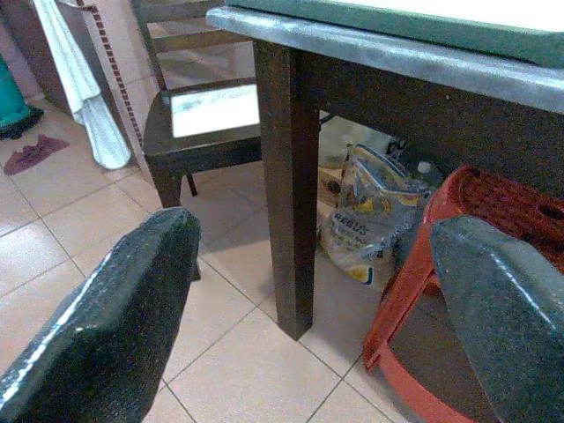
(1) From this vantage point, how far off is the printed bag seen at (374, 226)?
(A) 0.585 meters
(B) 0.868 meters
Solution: (B)
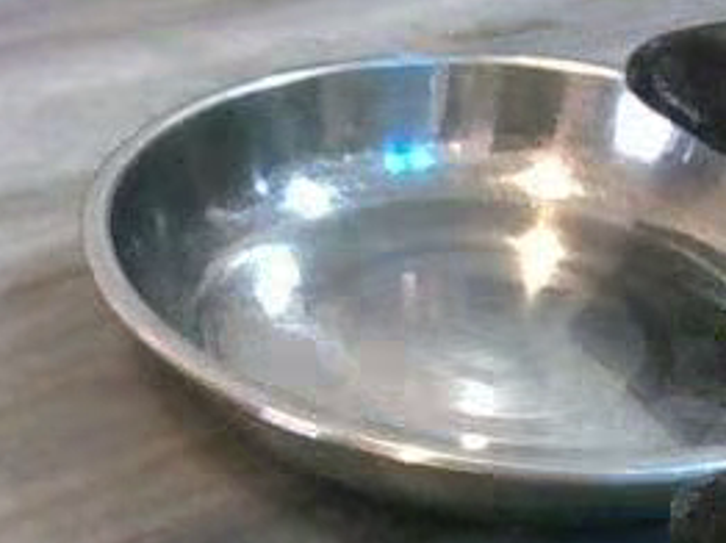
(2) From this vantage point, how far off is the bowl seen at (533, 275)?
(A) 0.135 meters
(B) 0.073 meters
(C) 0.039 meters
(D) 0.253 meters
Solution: (D)
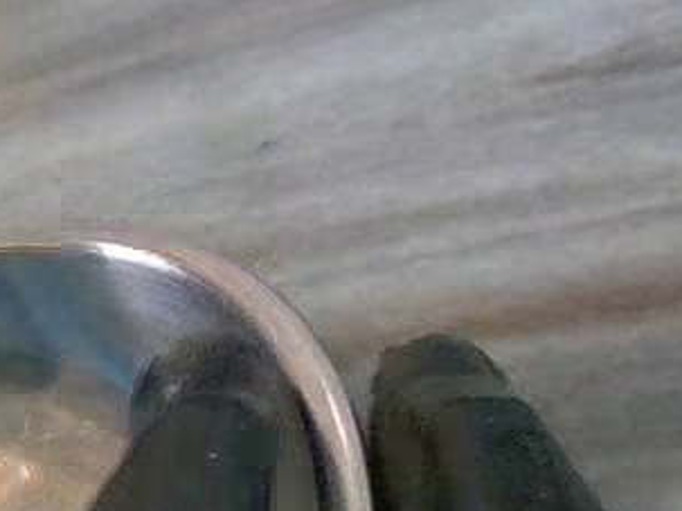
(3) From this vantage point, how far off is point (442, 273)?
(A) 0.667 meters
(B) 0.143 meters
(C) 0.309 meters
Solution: (B)
